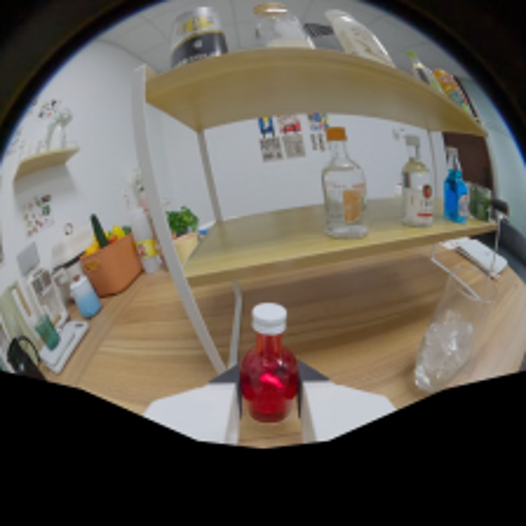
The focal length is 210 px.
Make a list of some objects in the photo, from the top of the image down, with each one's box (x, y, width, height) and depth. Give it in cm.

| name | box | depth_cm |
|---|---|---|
| clear glass bottle | [322, 127, 47, 110] | 14.1 |
| clear glass bottle | [402, 136, 32, 92] | 14.3 |
| white bottle | [129, 207, 33, 65] | 56.7 |
| green potted plant | [167, 207, 33, 56] | 126.6 |
| orange planter box | [80, 235, 63, 63] | 48.9 |

